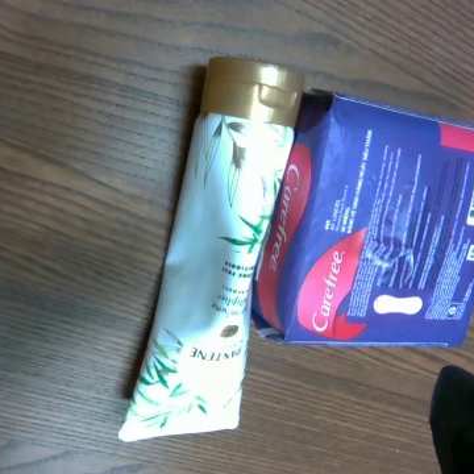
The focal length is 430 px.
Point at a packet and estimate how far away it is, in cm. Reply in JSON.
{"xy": [371, 274], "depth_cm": 21.0}
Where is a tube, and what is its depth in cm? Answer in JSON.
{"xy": [187, 394], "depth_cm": 23.1}
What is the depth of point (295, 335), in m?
0.209
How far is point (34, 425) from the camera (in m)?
0.247
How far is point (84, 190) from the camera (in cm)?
22.6
